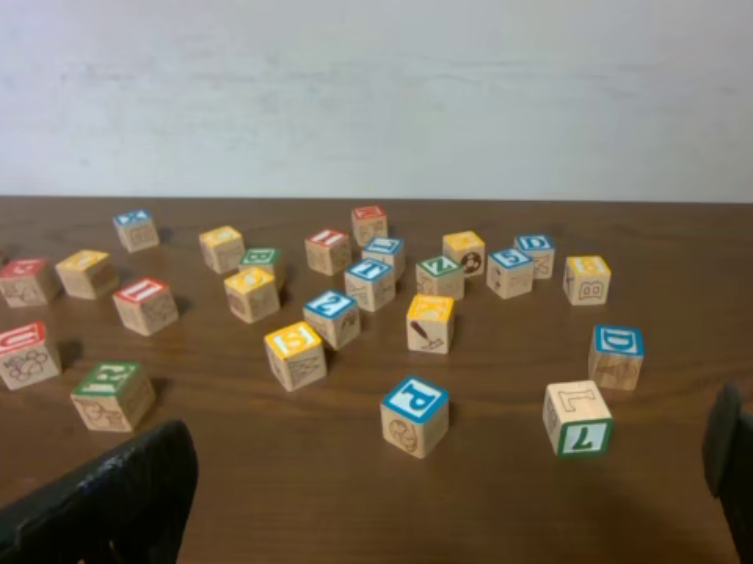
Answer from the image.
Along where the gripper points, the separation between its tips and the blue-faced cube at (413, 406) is 160 mm.
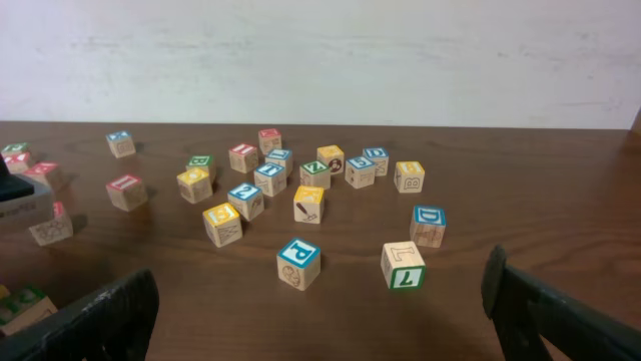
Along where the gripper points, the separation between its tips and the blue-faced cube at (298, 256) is 162 mm.
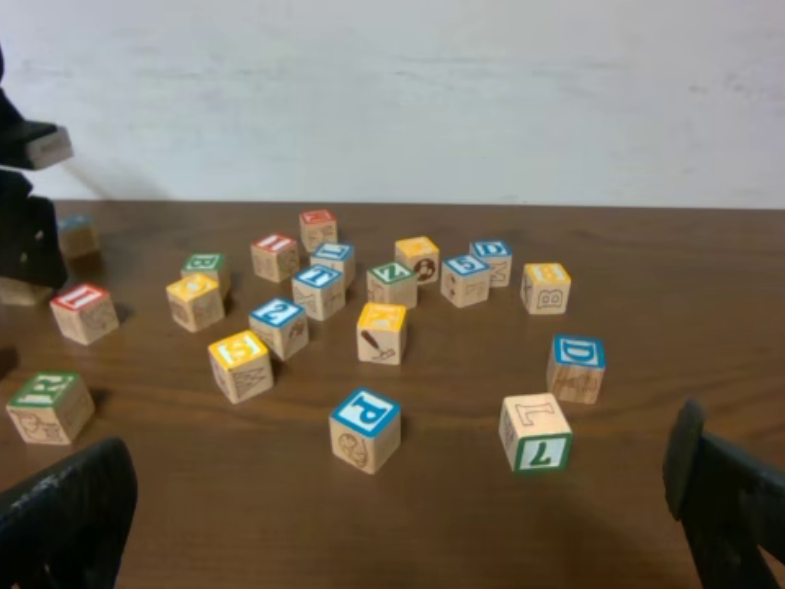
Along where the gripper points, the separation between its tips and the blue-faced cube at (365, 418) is 162 mm.
